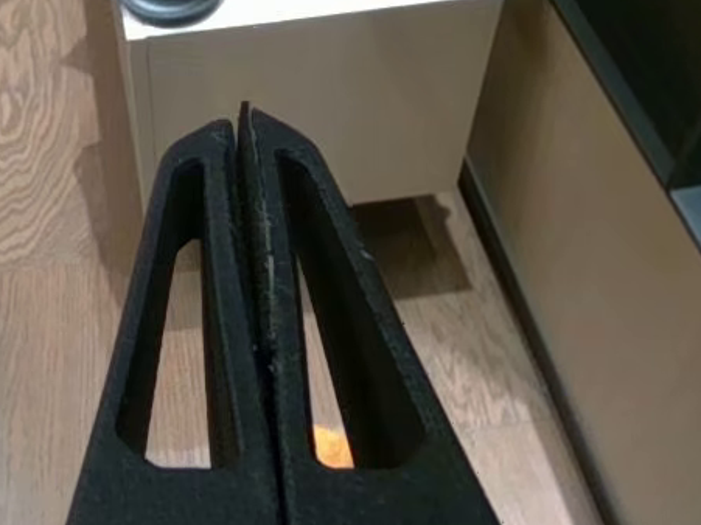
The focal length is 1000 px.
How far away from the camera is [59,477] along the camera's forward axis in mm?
1069

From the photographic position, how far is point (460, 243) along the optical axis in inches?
52.57

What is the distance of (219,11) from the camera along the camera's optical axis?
95.8 centimetres

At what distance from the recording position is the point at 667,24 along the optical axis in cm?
89.5

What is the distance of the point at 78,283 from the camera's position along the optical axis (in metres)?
1.22

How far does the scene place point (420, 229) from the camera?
1.34m

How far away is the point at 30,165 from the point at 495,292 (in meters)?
0.64

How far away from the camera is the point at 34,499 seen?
1050mm

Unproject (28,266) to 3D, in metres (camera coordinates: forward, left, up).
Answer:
(1.230, 0.416, -0.006)

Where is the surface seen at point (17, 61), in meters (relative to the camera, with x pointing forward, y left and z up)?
(1.450, 0.513, 0.308)

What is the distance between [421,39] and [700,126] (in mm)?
292

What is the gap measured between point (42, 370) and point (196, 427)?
0.20 meters

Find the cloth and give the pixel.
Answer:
(325, 448)

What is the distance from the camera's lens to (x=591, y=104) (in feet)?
3.35

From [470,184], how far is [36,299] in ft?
1.88
